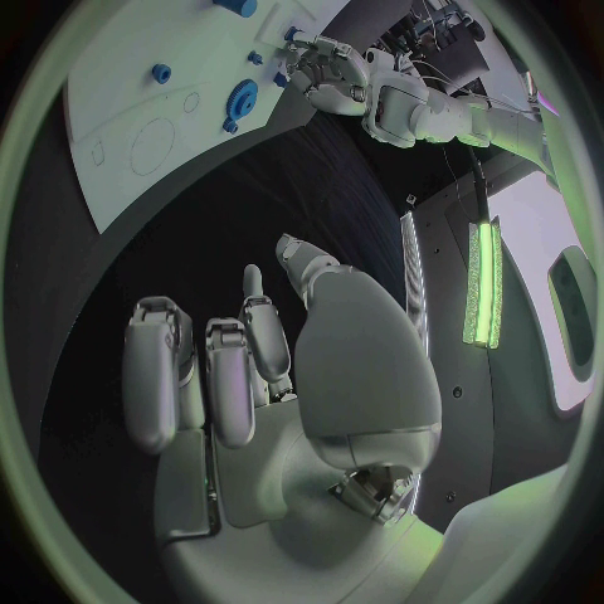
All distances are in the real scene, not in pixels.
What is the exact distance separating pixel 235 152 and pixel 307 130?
1.463 metres

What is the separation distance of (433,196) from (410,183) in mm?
421

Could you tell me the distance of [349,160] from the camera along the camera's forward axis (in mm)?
1800

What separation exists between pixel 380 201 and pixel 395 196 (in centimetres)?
71.2

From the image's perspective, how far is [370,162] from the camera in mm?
2347

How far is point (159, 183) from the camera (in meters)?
0.181

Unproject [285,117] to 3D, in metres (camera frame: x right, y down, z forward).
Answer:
(-0.037, -0.445, 0.399)

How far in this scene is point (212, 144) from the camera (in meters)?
0.226

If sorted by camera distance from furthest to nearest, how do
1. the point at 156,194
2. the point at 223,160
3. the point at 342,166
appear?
1. the point at 342,166
2. the point at 223,160
3. the point at 156,194

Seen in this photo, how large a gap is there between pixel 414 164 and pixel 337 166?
161.3 centimetres

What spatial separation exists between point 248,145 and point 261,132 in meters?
0.046

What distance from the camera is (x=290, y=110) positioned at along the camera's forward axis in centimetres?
38.0

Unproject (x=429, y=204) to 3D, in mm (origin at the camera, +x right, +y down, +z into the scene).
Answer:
(2110, -1243, 2063)

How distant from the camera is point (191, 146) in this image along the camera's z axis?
0.609 ft

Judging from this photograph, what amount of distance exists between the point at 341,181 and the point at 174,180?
1.622 m

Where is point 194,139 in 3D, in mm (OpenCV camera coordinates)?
(-150, -191, 178)

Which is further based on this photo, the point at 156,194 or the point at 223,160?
the point at 223,160

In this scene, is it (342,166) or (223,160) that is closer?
(223,160)

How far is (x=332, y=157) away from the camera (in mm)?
1515

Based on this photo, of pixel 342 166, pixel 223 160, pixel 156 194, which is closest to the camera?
pixel 156 194

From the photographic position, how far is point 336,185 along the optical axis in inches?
54.89

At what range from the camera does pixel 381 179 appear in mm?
2430
